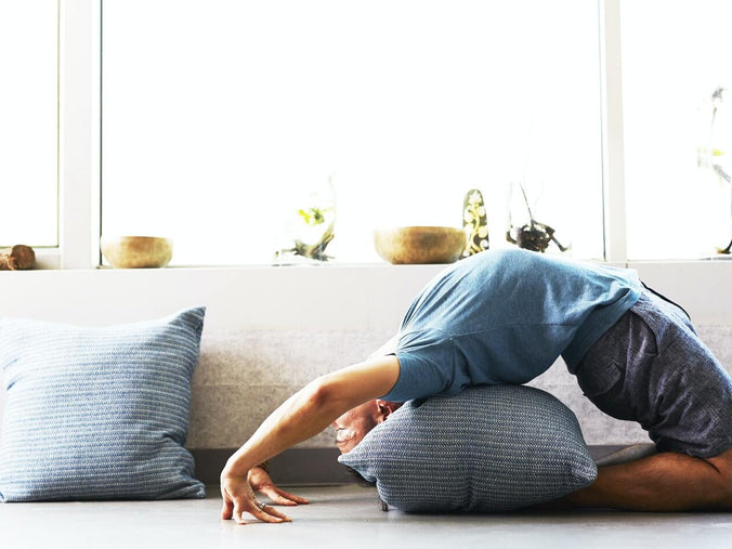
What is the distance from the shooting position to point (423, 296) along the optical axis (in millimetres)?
2337

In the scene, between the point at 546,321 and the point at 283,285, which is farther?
the point at 283,285

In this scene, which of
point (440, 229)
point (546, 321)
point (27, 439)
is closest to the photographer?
point (546, 321)

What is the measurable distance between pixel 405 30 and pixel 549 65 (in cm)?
56

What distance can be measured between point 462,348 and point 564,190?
1.55 m

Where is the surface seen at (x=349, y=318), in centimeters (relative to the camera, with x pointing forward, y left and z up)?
(322, 6, -15)

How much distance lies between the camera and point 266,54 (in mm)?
3717

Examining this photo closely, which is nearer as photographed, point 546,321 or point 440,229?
point 546,321

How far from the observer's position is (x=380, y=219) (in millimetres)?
3645

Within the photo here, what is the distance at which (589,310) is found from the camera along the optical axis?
2.28 meters

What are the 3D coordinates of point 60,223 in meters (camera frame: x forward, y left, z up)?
(3.61, 1.14, 0.19)

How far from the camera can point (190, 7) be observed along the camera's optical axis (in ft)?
12.3

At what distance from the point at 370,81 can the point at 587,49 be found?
82 centimetres

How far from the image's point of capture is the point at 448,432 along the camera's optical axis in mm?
2246

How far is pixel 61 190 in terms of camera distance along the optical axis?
3.46 m

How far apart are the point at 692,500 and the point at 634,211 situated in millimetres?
1469

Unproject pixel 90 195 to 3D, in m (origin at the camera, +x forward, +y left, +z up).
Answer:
(3.41, 0.97, 0.28)

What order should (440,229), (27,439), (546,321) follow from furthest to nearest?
(440,229) → (27,439) → (546,321)

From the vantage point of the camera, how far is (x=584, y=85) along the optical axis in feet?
12.0

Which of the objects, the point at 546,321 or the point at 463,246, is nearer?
the point at 546,321

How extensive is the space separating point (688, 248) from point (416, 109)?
44.3 inches

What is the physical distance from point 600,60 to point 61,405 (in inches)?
85.1

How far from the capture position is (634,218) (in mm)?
3608
